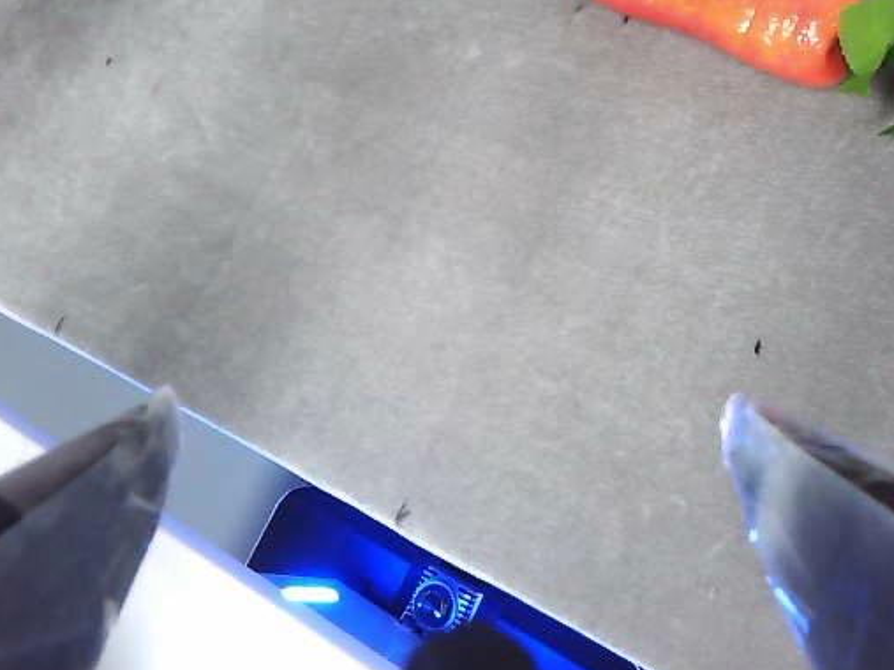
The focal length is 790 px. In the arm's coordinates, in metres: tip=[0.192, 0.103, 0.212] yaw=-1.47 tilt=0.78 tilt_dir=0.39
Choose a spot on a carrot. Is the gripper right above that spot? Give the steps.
Carrot: pixel (709, 4)
Going straight down, the gripper lands at: (590, 508)
Error right in the image ≈ 0.063 m
Error up in the image ≈ 0.200 m
Image right, in the arm's axes = (cos(yaw), sin(yaw)) = (cos(-1.47), sin(-1.47)) = (0.101, -0.995)
Image up, in the arm's axes = (-sin(yaw), cos(yaw)) = (0.995, 0.101)
Move = error right · image right + error up · image up = 0.063 · (0.101, -0.995) + 0.200 · (0.995, 0.101) = (0.205, -0.042) m
Goal = tip + move = (0.192, 0.103) + (0.205, -0.042) = (0.397, 0.061) m
Distance to move = √(0.205² + (-0.042)²) = 0.209 m
Lined up (within 0.02 m)? 0.209 ≥ 0.02, so no
